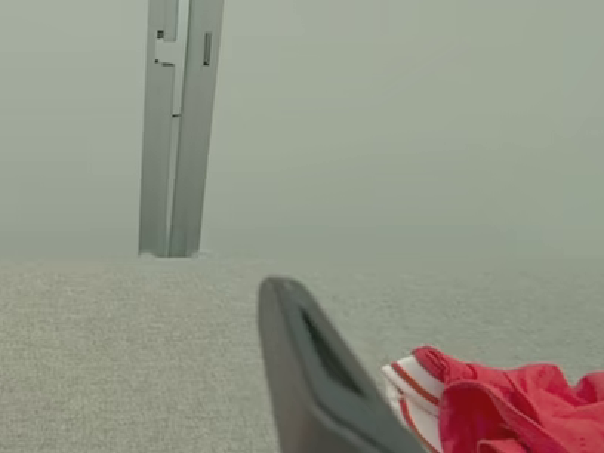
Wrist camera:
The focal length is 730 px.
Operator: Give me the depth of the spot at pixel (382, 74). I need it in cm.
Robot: 89.9 cm.
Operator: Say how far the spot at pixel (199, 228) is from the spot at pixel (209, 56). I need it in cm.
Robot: 20.7 cm.
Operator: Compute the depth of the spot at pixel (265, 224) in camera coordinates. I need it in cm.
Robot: 92.3 cm.
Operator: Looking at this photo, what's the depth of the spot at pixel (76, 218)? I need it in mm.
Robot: 835 mm.
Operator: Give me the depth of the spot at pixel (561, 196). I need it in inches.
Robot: 41.0 in.
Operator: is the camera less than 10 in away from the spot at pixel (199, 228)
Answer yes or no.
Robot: No.
